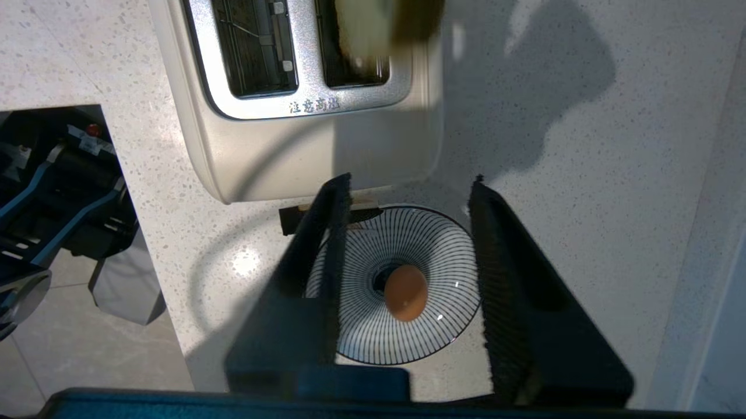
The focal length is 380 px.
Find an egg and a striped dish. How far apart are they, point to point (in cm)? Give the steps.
Egg: pixel (405, 293), depth ≈ 34.3 cm
Striped dish: pixel (349, 326), depth ≈ 37.8 cm
Offset across the image ≈ 6.7 cm
Depth offset = 37.8 − 34.3 = 3.5 cm
Total distance = √(offset across the image² + depth offset²) = √(6.7² + 3.5²) = 7.6 cm
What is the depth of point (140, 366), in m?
1.38
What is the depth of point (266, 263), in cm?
37.3
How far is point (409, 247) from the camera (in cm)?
35.7
